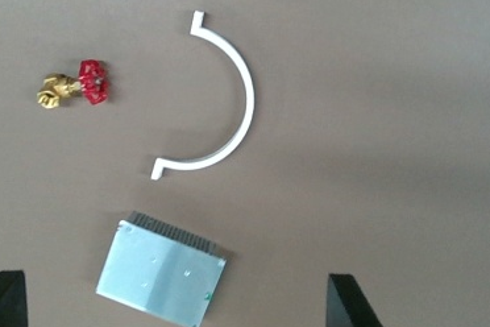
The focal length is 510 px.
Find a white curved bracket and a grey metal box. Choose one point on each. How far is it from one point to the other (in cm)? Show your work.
White curved bracket: at (182, 165), depth ≈ 58.3 cm
Grey metal box: at (161, 270), depth ≈ 59.4 cm
Difference across the image ≈ 12.7 cm
Depth difference = 59.4 − 58.3 = 1.1 cm
Total distance = √(difference across the image² + depth difference²) = √(12.7² + 1.1²) = 12.7 cm
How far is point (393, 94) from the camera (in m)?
0.57
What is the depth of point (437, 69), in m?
0.57
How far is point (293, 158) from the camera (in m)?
0.60
